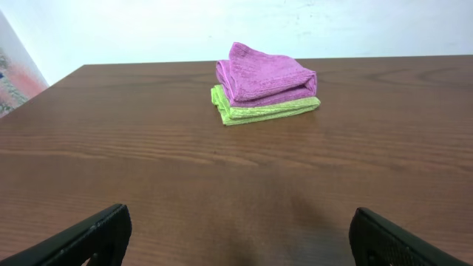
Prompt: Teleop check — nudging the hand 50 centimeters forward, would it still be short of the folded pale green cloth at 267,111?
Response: No

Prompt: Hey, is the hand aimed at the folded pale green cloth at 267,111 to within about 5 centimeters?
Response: No

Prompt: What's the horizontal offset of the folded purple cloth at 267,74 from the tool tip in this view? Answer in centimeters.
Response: Right: 4.5 centimeters

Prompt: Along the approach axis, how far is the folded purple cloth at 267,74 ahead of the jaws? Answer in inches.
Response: 12.2 inches

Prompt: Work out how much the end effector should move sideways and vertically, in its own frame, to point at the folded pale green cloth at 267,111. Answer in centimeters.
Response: Right: 4.5 centimeters; down: 6.4 centimeters

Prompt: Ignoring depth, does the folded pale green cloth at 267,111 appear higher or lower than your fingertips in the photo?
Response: Higher

